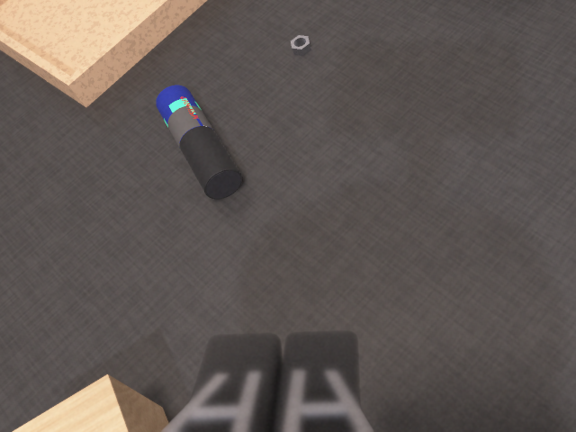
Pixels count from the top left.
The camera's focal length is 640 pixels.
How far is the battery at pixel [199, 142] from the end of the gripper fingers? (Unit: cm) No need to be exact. I estimate 21 centimeters.
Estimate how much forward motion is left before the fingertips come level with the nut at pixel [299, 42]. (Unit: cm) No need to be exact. It's 27 centimeters.
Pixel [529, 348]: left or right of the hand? Easy: right.
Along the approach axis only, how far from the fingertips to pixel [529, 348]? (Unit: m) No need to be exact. 0.11 meters along the approach axis.
